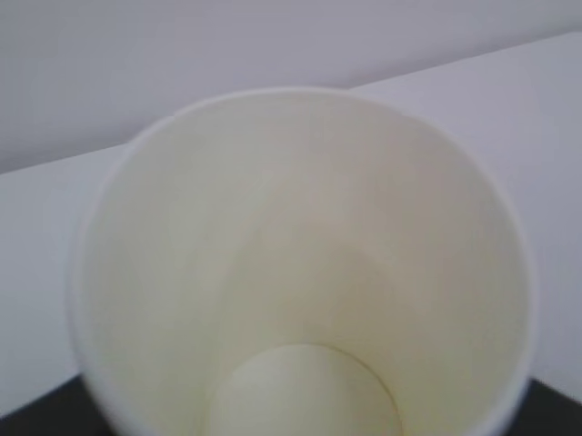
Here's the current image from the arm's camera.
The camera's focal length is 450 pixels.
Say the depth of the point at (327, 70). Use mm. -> 454mm.
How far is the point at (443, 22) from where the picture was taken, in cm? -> 49.3cm.
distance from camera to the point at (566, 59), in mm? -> 472mm.
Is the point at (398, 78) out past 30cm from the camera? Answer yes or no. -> Yes.
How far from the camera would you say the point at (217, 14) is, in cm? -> 36.9cm.
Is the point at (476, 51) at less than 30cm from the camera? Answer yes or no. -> No.
